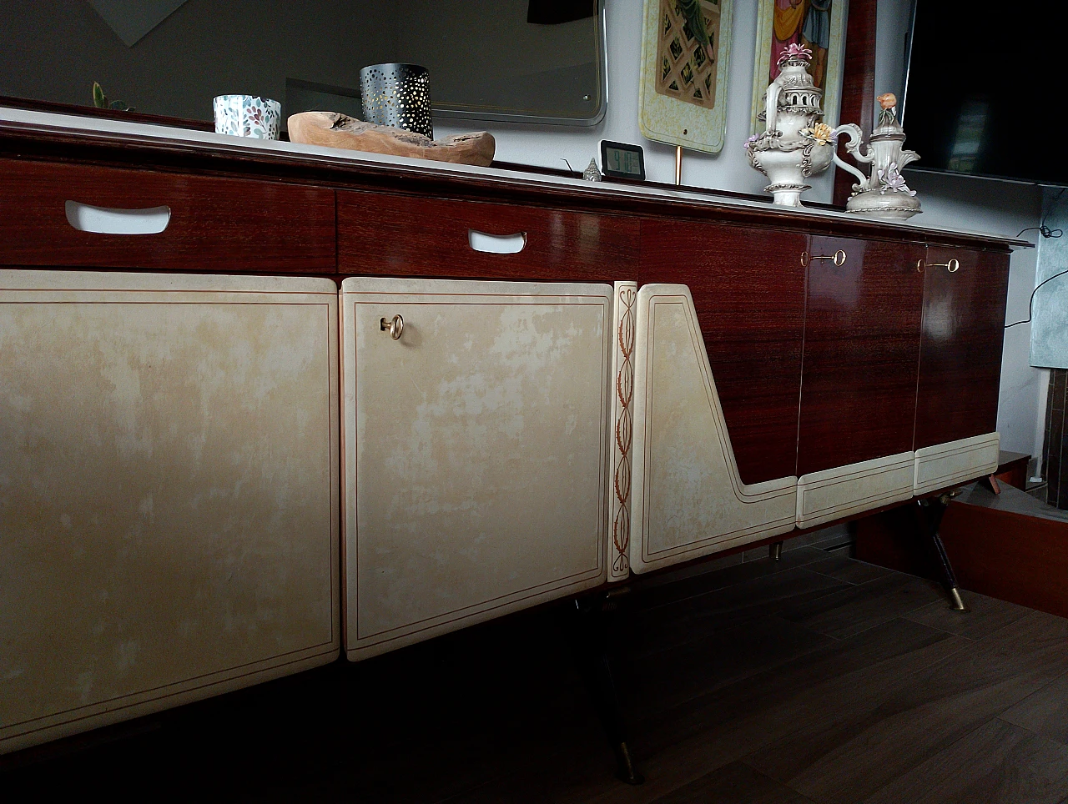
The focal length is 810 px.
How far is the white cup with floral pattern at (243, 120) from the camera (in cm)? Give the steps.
Opposite edges: (214, 112), (280, 120)
True size ≈ 8.2 cm
Size in the image = sqrt((280 - 214)^2 + (120 - 112)^2) = 66 px
Distance = focal length * true size / size in the image = 810 * 8.2 / 66 = 100.6 cm
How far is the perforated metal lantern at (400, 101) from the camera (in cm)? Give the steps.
Opposite edges: (401, 63), (401, 129)
True size ≈ 9.2 cm
Size in the image = 129 - 63 = 66 px
Distance = focal length * true size / size in the image = 810 * 9.2 / 66 = 112.9 cm
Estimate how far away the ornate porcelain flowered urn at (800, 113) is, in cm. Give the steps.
Opposite edges: (781, 51), (863, 187)
True size ≈ 30.9 cm
Size in the image = sqrt((863 - 781)^2 + (187 - 51)^2) = 159 px
Distance = focal length * true size / size in the image = 810 * 30.9 / 159 = 157.4 cm
